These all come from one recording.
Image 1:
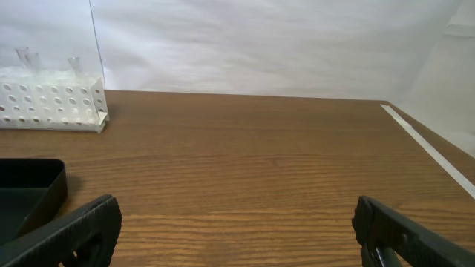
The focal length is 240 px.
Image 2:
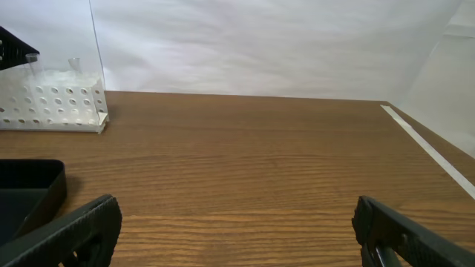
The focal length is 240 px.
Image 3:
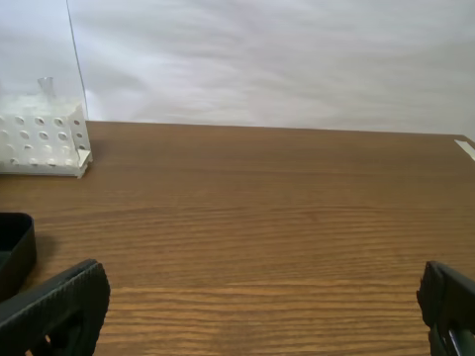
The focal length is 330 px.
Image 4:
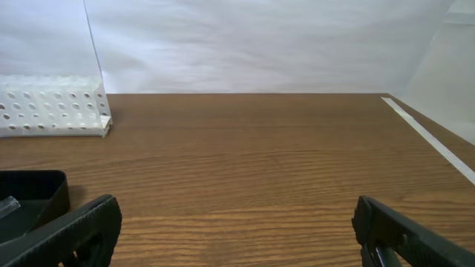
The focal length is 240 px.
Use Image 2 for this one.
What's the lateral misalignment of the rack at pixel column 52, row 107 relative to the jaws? 0.317 m left.
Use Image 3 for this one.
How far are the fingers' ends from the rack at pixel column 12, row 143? 0.449 m.
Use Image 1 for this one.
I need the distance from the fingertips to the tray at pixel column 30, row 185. 0.342 m.
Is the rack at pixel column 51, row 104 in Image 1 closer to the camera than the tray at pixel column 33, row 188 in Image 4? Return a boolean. False
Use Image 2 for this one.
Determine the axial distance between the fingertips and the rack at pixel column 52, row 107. 0.302 m.
